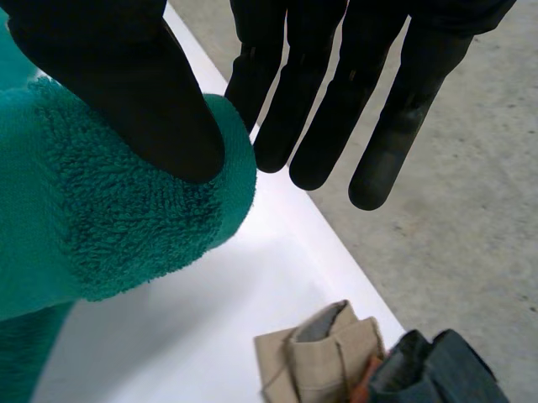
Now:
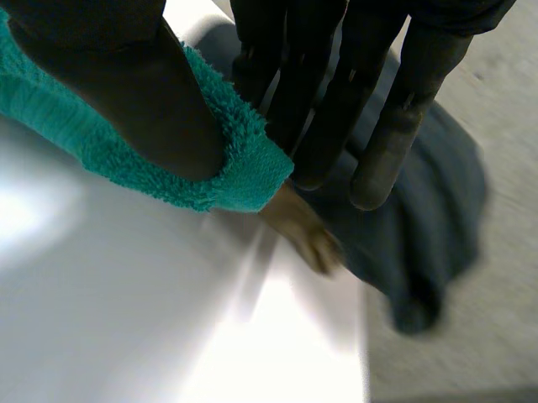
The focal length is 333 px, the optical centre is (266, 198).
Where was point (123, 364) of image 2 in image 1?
out of view
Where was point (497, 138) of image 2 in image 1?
out of view
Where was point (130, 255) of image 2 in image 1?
out of view
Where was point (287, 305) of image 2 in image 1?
out of view
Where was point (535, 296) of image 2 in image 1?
out of view
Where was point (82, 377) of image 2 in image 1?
out of view
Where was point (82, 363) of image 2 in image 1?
out of view
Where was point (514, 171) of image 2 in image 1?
out of view
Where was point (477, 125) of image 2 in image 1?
out of view
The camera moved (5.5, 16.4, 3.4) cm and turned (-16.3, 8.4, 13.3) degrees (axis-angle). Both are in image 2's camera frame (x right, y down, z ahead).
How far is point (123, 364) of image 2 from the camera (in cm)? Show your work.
In image 1: out of view, so can't triangulate
Estimated depth ≈ 17.6 cm
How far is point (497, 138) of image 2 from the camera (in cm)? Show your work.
In image 1: out of view, so can't triangulate
Estimated depth ≈ 62.8 cm
